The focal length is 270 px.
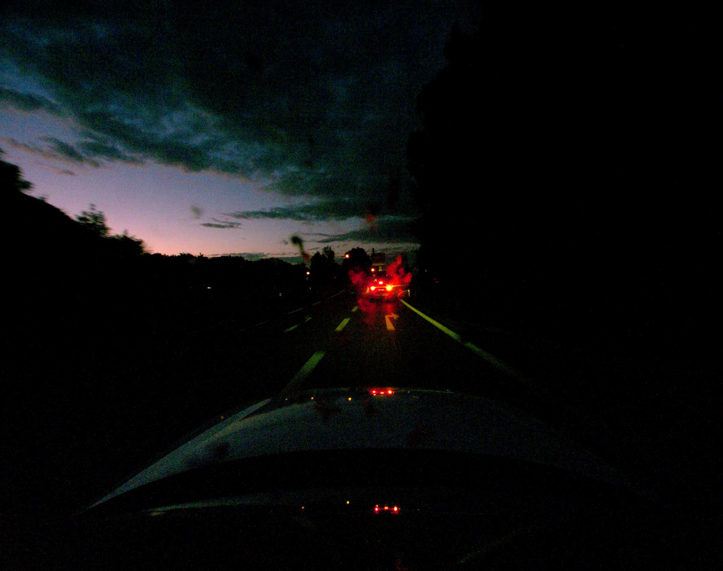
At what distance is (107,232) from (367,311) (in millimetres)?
33079

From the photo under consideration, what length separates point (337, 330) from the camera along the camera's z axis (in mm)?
8998

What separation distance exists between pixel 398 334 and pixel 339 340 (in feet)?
6.19

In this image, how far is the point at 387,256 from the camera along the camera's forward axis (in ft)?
163

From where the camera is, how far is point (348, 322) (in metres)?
10.8

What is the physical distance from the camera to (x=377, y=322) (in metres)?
10.7

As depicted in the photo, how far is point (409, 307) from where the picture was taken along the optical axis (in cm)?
1695

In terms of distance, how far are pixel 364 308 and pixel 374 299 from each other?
715 centimetres

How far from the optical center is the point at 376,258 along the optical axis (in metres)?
49.9

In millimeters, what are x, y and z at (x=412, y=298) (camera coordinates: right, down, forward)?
(4257, 1372, 25110)

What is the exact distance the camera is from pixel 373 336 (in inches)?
315

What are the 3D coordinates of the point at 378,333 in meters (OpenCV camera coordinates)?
(0.36, 1.53, 8.52)

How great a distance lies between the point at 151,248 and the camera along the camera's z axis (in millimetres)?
35319

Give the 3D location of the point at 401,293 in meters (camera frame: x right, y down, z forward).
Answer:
(4.27, 1.13, 33.25)

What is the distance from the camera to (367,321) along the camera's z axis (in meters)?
10.9
